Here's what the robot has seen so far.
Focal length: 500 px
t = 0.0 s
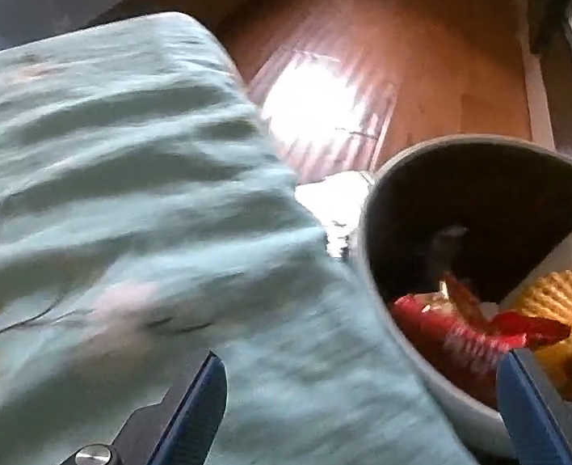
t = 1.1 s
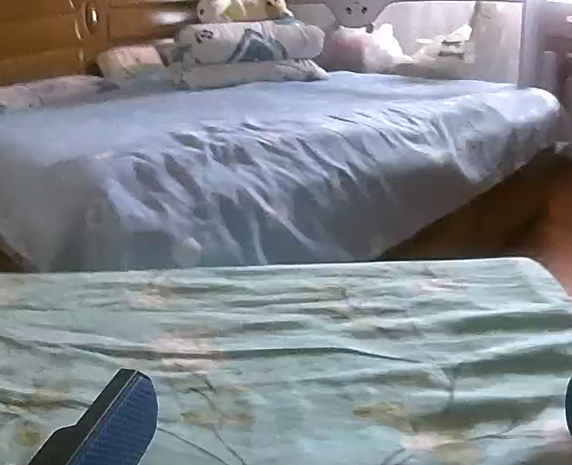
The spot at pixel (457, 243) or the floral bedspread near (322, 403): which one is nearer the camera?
The floral bedspread near (322, 403)
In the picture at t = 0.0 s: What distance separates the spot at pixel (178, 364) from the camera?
17.1 cm
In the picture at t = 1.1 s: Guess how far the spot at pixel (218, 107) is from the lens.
127.7 cm
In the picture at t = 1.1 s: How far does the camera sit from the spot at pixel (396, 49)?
231.9 cm
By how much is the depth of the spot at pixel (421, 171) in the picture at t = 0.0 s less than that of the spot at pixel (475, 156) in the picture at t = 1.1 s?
83.7 cm
